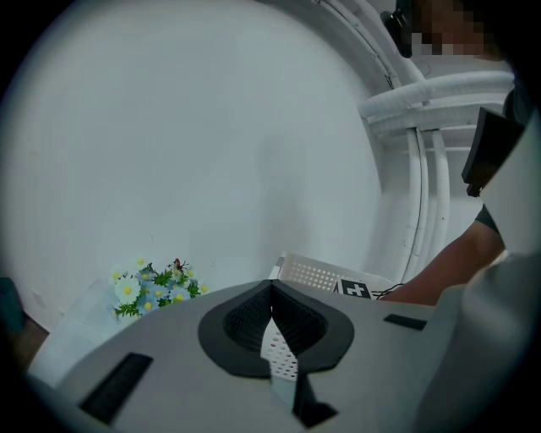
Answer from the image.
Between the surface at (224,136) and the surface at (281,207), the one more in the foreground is the surface at (224,136).
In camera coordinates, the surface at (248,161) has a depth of thirty-three centimetres.
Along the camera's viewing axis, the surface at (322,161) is forty-six centimetres out.
